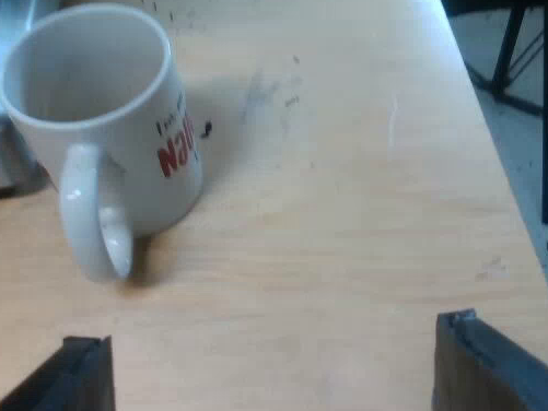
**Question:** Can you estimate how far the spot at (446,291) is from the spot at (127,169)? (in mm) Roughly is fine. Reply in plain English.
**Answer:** From the spot at (127,169) to the spot at (446,291) it is 168 mm.

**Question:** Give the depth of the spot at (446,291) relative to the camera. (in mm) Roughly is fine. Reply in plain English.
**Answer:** Seen from the camera, the spot at (446,291) lies at a depth of 335 mm.

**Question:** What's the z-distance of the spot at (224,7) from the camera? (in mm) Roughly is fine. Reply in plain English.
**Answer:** The spot at (224,7) appears at a camera distance of 481 mm.

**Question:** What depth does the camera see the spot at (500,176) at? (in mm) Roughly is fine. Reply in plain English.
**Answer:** The spot at (500,176) appears at a camera distance of 374 mm.

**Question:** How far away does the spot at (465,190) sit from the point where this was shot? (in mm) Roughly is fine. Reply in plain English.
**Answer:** The z-distance from the camera to the spot at (465,190) is 371 mm.

